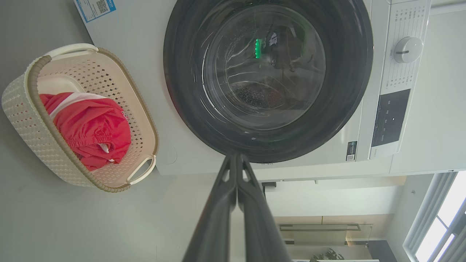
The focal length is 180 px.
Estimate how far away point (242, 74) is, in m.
0.496
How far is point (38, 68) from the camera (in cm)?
25.5
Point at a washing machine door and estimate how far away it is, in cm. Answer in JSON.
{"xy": [263, 72], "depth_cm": 48.6}
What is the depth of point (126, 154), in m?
0.482
